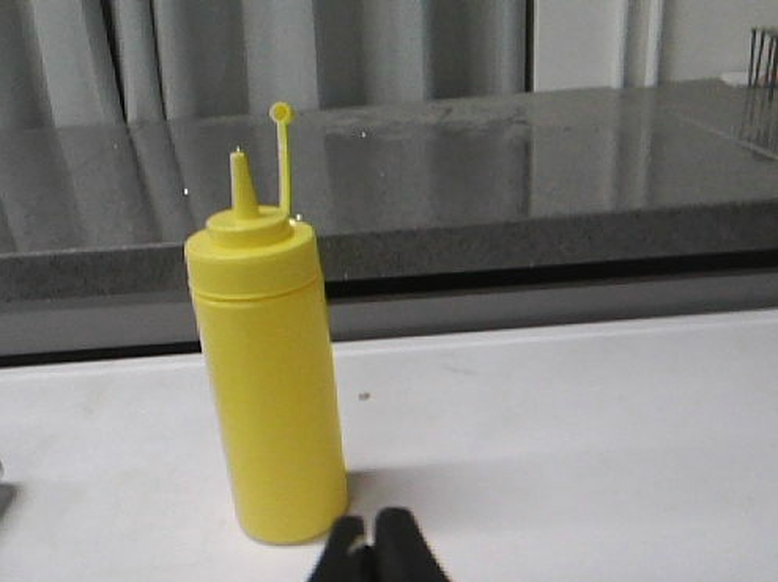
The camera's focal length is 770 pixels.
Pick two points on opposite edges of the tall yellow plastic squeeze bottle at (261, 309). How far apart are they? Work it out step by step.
Physical span ≈ 19.2 cm
Endpoints: (234, 154), (301, 539)
Span in pixels = √((301 − 234)² + (539 − 154)²) = 391 px
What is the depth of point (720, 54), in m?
1.04
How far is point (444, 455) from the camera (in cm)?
45.6
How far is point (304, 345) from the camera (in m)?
0.35
